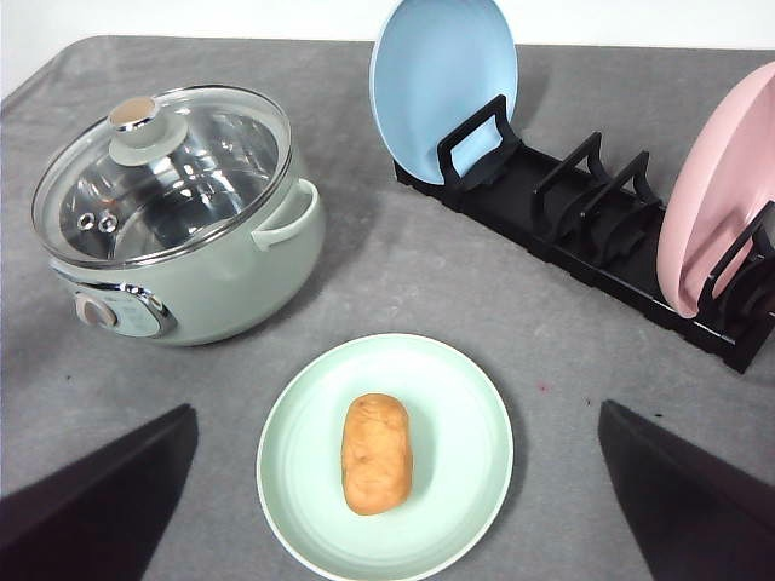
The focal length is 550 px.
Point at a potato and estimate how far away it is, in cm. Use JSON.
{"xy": [375, 441], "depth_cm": 39.8}
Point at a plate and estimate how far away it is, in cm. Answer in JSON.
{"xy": [458, 418], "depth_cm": 45.0}
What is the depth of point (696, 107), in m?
0.650
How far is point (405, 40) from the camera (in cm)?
54.1
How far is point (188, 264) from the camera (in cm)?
43.9
